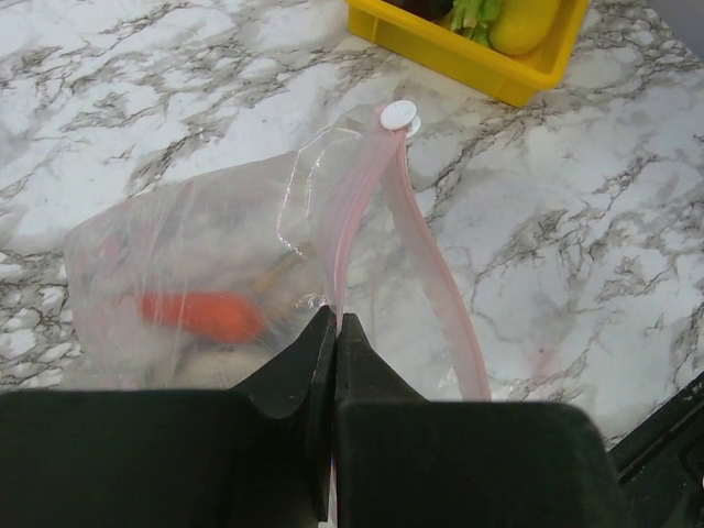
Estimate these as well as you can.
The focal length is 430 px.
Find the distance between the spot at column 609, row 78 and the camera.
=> About 51.7 centimeters from the camera.
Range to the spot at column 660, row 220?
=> 46.9 centimeters from the camera.
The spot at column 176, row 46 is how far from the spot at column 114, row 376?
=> That's roughly 34.8 centimeters.
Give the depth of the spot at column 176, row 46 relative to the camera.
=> Looks like 46.4 centimeters.
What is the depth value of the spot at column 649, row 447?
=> The depth is 40.0 centimeters.
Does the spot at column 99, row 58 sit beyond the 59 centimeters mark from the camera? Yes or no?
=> No.
